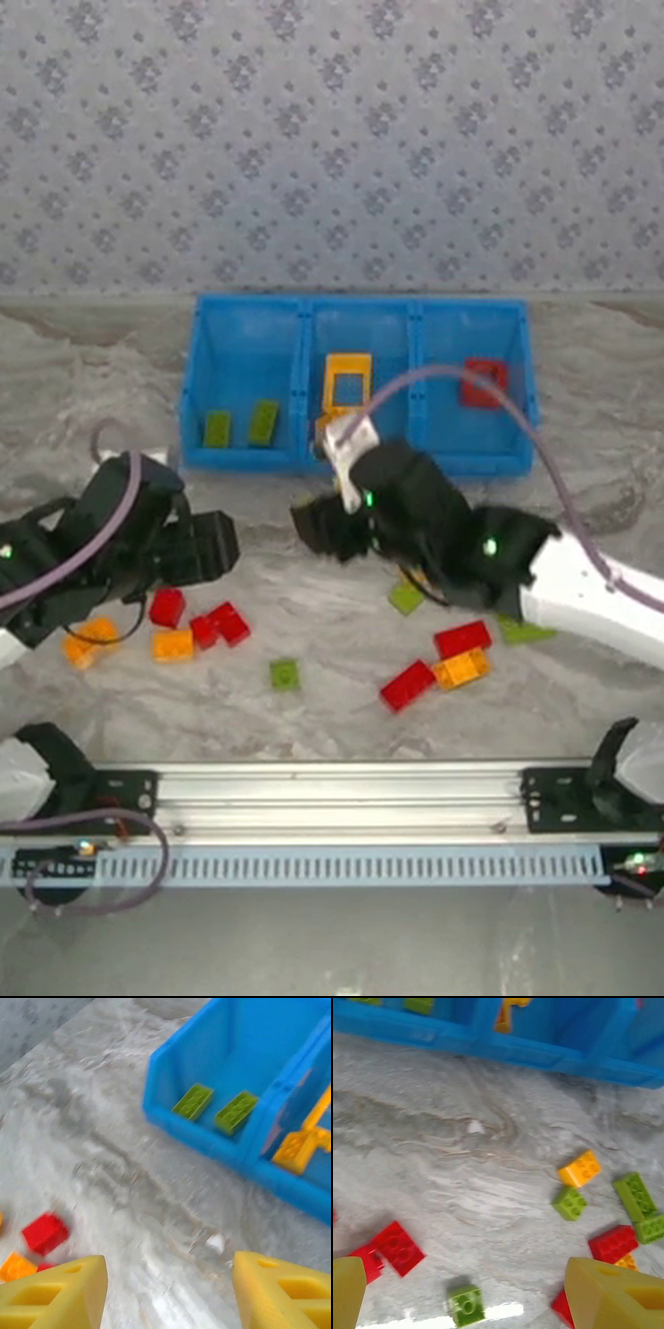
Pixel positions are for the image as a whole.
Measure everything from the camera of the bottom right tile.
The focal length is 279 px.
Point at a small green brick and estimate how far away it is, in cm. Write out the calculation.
Pixel: (466, 1305)
Edges: (450, 1310), (482, 1299)
Apparent size = √((482 − 450)² + (1310 − 1299)²) = 34 px
Actual size ≈ 3.5 cm
Depth = focal length × actual size ÷ apparent size = 279 × 3.5 ÷ 34 = 28.7 cm
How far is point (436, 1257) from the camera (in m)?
0.301
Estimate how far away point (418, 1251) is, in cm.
27.4
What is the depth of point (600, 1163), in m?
0.394
